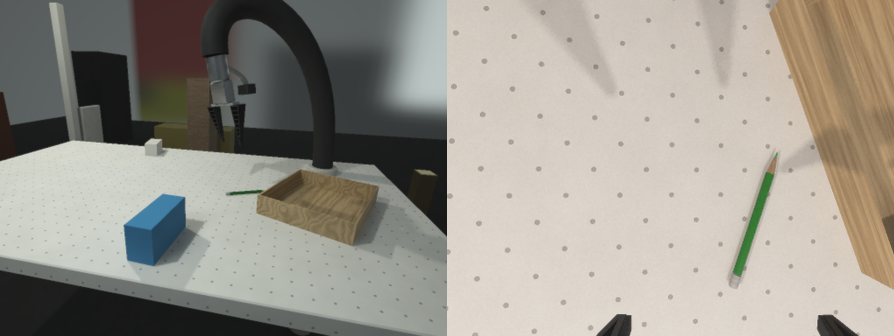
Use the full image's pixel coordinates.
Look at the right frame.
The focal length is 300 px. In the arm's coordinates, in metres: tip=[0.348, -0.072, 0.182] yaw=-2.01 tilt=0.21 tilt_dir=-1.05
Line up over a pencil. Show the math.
Pencil: pixel (753, 225)
Going straight down, the gripper lands at: (692, 242)
Gap right in the picture ≈ 0.046 m
Gap up in the picture ≈ 0.013 m
Picture right, in the arm's axes = (cos(yaw), sin(yaw)) = (cos(-2.01), sin(-2.01)) = (-0.425, -0.905)
Picture up, in the arm's axes = (-sin(yaw), cos(yaw)) = (0.905, -0.425)
Move = gap right × picture right + gap up × picture up = 0.046 × (-0.425, -0.905) + 0.013 × (0.905, -0.425) = (-0.008, -0.047) m
Goal = tip + move = (0.348, -0.072) + (-0.008, -0.047) = (0.340, -0.119) m
Distance to move = √((-0.008)² + (-0.047)²) = 0.048 m
Lined up to begin with (within 0.02 m)? 0.048 ≥ 0.02, so no
